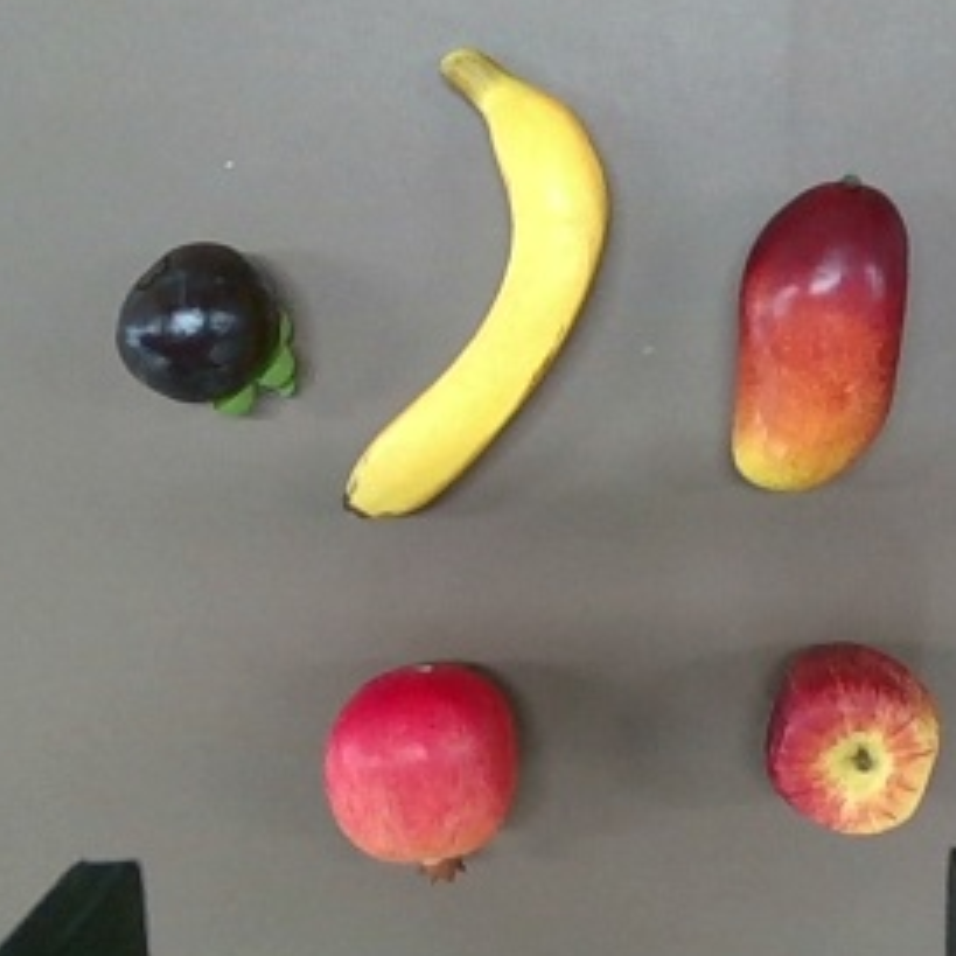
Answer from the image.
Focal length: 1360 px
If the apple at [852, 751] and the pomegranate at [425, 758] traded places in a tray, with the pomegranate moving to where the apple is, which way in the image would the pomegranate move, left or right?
Right.
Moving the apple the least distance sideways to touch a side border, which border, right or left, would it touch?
Right.
